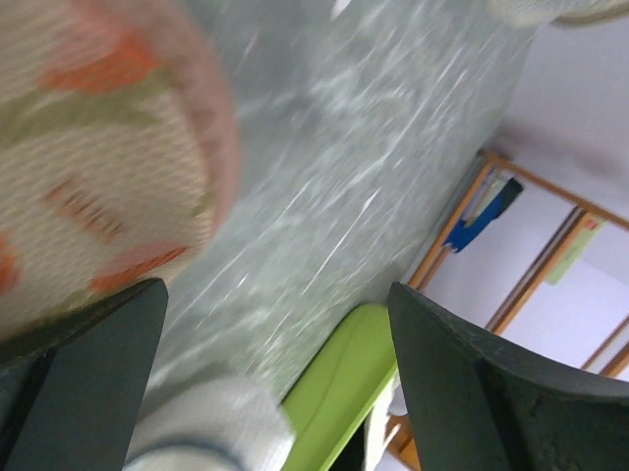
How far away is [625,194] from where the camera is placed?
625 mm

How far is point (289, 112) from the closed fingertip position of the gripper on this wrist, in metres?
0.069

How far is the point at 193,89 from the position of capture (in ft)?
0.376

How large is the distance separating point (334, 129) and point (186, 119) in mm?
102

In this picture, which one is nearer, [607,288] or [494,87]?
[494,87]

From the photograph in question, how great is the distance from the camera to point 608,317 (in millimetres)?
843

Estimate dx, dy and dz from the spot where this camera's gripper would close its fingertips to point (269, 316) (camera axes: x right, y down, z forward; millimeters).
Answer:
(-15, 34, 126)

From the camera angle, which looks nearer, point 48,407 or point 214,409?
point 48,407

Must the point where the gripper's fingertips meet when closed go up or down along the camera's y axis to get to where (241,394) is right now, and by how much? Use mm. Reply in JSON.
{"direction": "down", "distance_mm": 67}

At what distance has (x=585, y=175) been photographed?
640 mm

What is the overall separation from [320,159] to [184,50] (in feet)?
0.362

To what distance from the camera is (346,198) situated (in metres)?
0.270

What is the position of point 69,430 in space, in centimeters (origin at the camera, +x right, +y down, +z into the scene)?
(-5.1, 4.1, 8.5)

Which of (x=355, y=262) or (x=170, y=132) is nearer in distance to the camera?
(x=170, y=132)

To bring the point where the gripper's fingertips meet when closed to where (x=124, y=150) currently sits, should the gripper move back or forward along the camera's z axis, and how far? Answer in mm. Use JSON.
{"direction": "back", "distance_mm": 46}

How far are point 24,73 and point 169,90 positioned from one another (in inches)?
1.37

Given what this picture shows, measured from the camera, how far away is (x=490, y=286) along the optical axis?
2.822 ft

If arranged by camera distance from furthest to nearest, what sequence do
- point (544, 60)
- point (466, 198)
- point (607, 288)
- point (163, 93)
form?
point (607, 288) → point (466, 198) → point (544, 60) → point (163, 93)

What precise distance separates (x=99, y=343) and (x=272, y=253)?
5.20 inches

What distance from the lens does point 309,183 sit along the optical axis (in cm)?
21.6

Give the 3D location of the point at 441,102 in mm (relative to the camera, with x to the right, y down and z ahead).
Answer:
(95, -100, 322)

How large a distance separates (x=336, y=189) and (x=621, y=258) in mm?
762

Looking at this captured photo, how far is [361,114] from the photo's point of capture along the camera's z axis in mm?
220

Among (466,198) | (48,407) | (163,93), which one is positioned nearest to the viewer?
(48,407)

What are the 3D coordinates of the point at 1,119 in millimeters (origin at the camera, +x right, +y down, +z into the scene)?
(-60, -22, 78)

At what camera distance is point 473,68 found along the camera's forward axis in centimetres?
33.9

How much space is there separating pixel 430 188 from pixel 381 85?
259 mm
